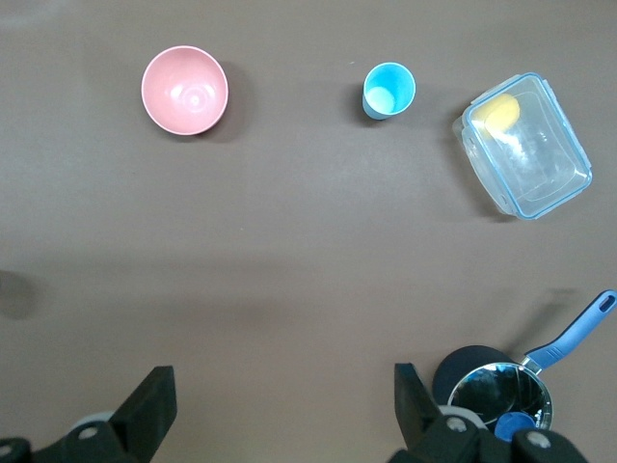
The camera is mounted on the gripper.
### Looking at this photo, what's the depth of pixel (202, 351)? [millimeters]
about 663 mm

### depth of the saucepan near (496, 395)
[millimeters]
about 599 mm

### What's the z-distance of pixel (91, 171) from the camera? [millimeters]
about 631 mm

### What depth does the camera see pixel (466, 328) at? [millimeters]
about 664 mm

### Range to pixel (524, 410)? [millimeters]
about 597 mm

### how far away is pixel (76, 421) from the camera in this shot
[millimeters]
about 673 mm

